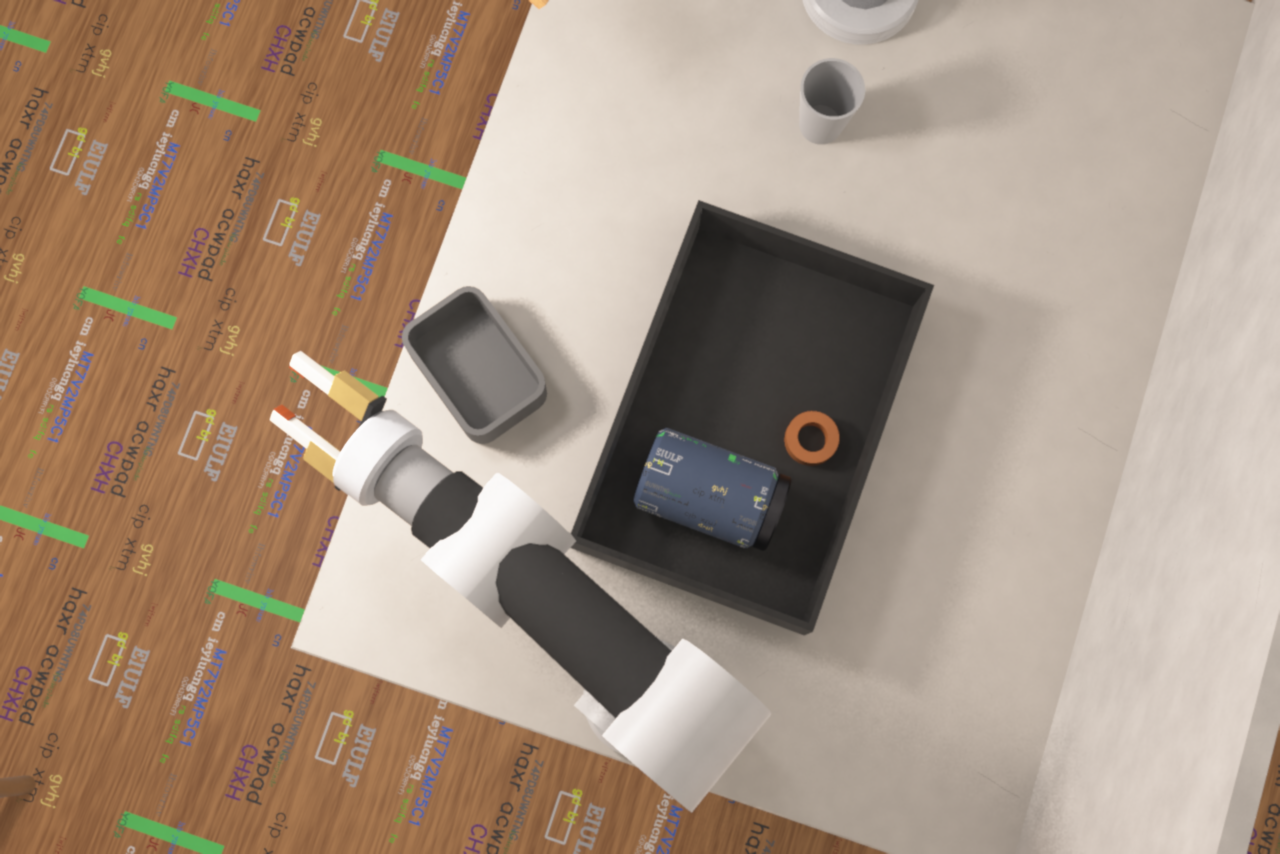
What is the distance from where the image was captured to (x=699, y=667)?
47.52 inches

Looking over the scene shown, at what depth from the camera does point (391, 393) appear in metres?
1.660

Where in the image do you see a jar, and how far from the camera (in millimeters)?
[712,490], 1554 millimeters

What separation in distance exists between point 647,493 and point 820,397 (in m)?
0.231

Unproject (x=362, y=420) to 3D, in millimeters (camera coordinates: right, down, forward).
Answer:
(-243, -6, 1363)

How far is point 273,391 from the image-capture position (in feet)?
8.113

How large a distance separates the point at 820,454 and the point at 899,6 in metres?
0.505

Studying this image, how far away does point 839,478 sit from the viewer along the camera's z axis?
1.647 m

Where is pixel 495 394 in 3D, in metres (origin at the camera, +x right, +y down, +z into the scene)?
(-0.154, -0.035, 1.658)

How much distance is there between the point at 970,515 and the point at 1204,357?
0.951ft

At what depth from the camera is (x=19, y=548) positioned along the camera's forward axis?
242.2 centimetres

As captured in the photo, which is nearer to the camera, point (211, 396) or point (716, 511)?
point (716, 511)

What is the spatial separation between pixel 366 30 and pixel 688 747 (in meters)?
1.732

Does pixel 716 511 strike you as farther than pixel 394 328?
No

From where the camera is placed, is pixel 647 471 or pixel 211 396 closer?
pixel 647 471

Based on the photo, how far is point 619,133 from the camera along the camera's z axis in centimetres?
171.6

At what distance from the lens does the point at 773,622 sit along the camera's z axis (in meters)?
1.603

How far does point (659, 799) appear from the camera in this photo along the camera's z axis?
236.7 cm

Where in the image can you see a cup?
(829, 97)
